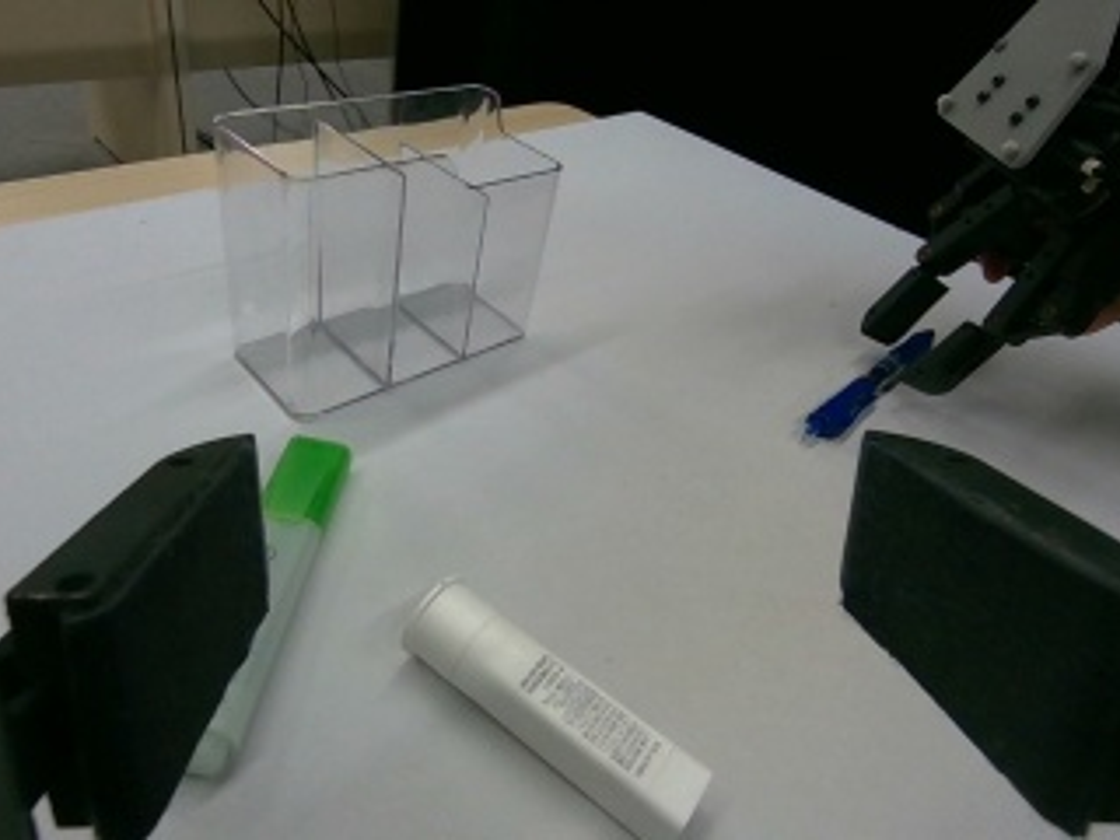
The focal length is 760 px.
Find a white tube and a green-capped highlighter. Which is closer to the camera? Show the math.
White tube: at (635, 771), depth ≈ 18.9 cm
Green-capped highlighter: at (313, 463), depth ≈ 26.6 cm
Comparison: 18.9 < 26.6
Closer to the camera: white tube
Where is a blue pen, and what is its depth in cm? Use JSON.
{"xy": [838, 411], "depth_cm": 34.7}
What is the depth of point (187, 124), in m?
1.671
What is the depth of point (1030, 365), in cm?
42.5
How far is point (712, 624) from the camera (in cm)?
25.4
